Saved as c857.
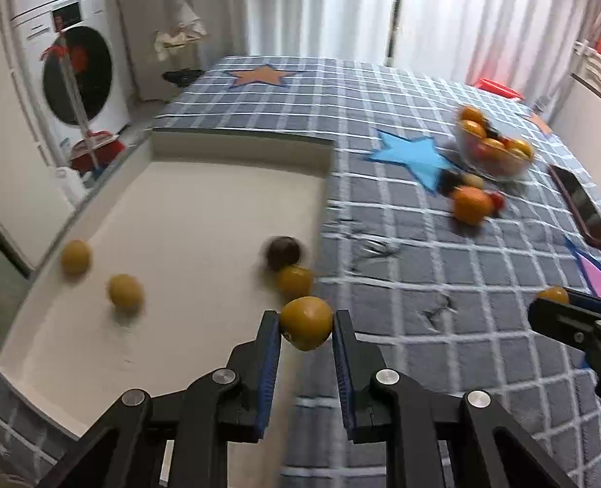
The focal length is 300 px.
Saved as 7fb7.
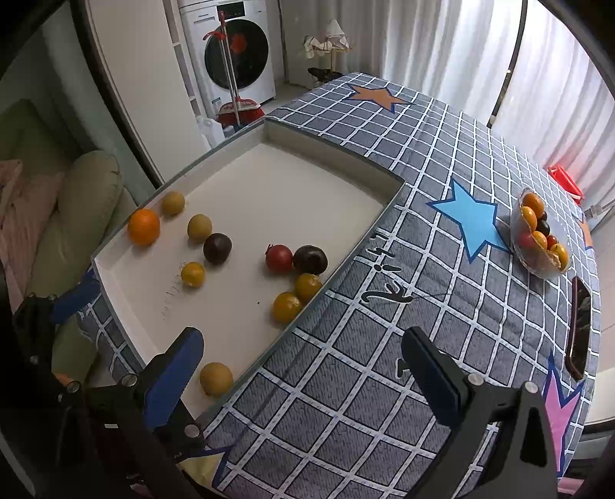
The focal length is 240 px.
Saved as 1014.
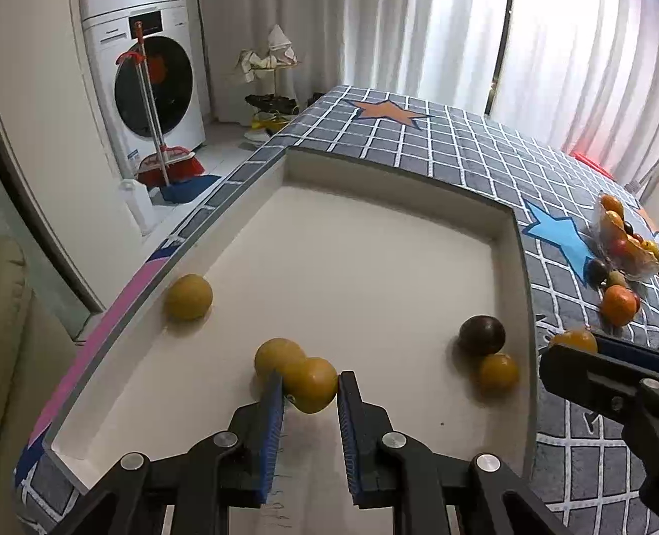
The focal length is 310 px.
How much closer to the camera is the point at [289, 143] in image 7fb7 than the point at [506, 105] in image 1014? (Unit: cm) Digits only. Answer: 94.3
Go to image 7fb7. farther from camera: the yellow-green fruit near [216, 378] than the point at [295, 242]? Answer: no
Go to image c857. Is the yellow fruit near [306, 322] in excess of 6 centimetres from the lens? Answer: yes
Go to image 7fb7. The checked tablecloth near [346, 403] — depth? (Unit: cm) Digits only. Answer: 15.8
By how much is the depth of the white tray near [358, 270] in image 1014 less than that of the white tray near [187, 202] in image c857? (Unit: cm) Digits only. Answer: 5.1
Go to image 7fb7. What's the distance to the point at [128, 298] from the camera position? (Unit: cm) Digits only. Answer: 19.7
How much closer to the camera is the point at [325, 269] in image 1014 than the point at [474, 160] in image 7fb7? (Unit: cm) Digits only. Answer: 8.9
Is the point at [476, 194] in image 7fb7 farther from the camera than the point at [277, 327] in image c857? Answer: yes
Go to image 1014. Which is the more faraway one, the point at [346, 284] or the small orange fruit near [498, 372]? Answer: point at [346, 284]
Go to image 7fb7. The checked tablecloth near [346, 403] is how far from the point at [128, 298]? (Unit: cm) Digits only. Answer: 23.1
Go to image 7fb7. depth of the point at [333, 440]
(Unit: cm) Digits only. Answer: 14.3
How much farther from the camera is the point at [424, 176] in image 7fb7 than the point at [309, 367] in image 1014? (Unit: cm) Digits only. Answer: 16.0
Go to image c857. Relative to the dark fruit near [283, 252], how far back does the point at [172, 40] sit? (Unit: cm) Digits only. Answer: 89.6
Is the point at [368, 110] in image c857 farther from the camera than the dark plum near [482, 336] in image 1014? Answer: yes
